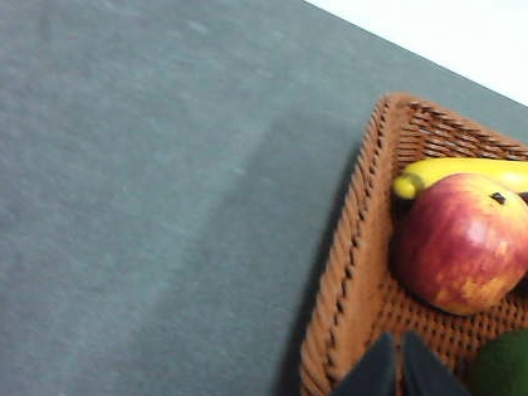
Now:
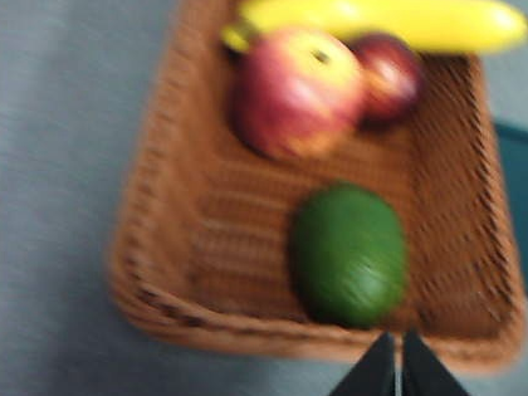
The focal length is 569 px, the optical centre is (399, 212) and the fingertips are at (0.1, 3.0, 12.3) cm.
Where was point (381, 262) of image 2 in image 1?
out of view
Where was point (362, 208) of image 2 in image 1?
out of view
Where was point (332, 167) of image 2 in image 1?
[491, 328]
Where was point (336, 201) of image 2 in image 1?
[525, 340]
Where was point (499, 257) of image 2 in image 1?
out of view
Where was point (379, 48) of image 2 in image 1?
out of view
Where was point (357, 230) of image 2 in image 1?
out of view
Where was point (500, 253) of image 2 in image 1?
out of view
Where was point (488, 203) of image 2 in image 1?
out of view
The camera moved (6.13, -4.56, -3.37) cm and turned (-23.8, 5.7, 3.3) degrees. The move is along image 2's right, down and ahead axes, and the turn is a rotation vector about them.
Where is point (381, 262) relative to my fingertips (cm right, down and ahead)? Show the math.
Same point in image 1: out of view, so can't triangulate
Depth by eye ≈ 27.2 cm
Right of the camera = (x - centre x) × depth / focal length = (381 - 399) × 27.2 / 569 = -0.9 cm
Down from the camera = (y - centre y) × depth / focal length = (262 - 212) × 27.2 / 569 = 2.4 cm
Offset = (right, down, depth) - fingertips = (-0.9, 2.4, 27.2) - (0.1, 3.0, 12.3) = (-1.0, -0.6, 14.9) cm
Is that point where the fingertips would close? no
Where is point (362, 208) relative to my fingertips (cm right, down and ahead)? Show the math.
Same point in image 1: out of view, so can't triangulate
Depth by eye ≈ 28.3 cm
Right of the camera = (x - centre x) × depth / focal length = (362 - 399) × 28.3 / 569 = -1.8 cm
Down from the camera = (y - centre y) × depth / focal length = (208 - 212) × 28.3 / 569 = -0.2 cm
Offset = (right, down, depth) - fingertips = (-1.8, -0.2, 28.3) - (0.1, 3.0, 12.3) = (-1.9, -3.2, 16.0) cm
Is that point where the fingertips would close? no
